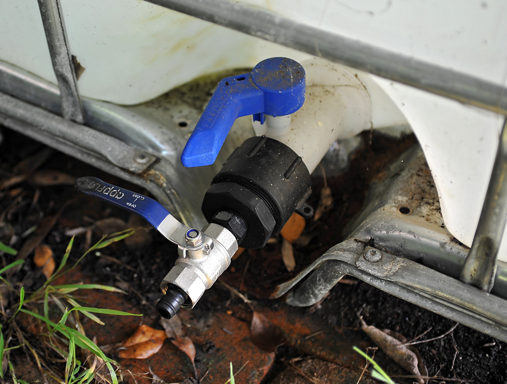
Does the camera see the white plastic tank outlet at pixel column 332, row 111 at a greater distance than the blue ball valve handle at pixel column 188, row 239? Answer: yes
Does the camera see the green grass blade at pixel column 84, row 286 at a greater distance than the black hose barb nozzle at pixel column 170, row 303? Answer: yes
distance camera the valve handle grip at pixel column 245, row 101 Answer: 53.9 cm
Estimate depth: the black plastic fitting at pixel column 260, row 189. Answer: 54.2 cm
